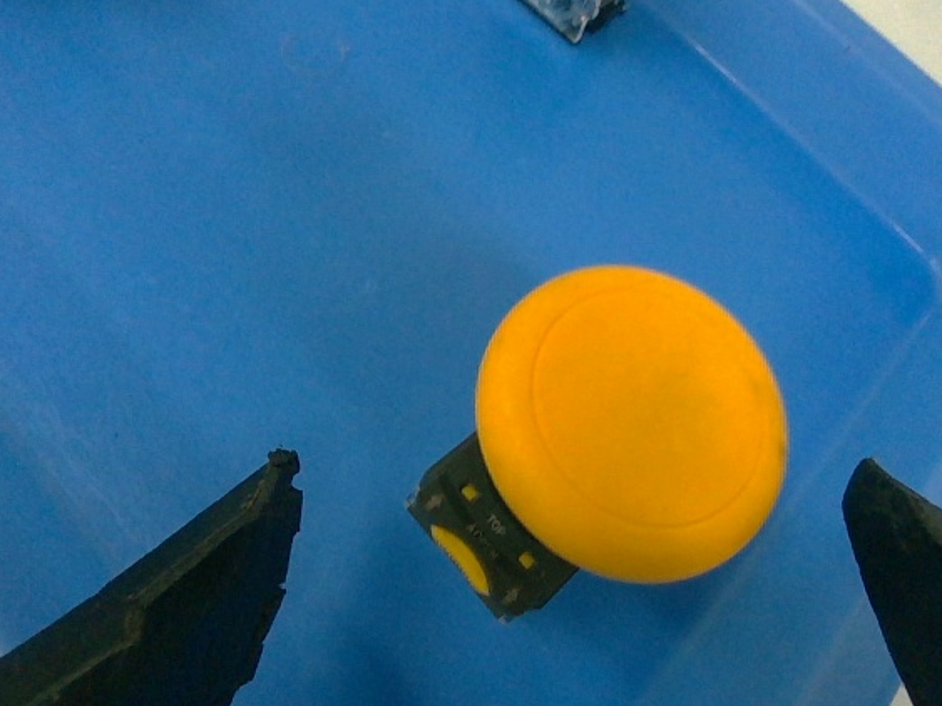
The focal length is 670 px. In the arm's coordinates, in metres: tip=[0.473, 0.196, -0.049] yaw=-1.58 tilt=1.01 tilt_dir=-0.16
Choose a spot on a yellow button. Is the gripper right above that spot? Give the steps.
Yellow button: pixel (633, 422)
Spot straight below the gripper: (566, 488)
Gap right in the image ≈ -0.001 m
Gap up in the image ≈ 0.001 m
Image right, in the arm's axes = (cos(yaw), sin(yaw)) = (cos(-1.58), sin(-1.58)) = (-0.009, -1.000)
Image up, in the arm's axes = (-sin(yaw), cos(yaw)) = (1.000, -0.009)
Move = gap right · image right + gap up · image up = -0.001 · (-0.009, -1.000) + 0.001 · (1.000, -0.009) = (0.001, 0.001) m
New position = tip + move = (0.473, 0.196) + (0.001, 0.001) = (0.474, 0.197) m
Length of the move = √(0.001² + 0.001²) = 0.001 m
Lined up (within 0.02 m)? 0.001 < 0.02, so yes
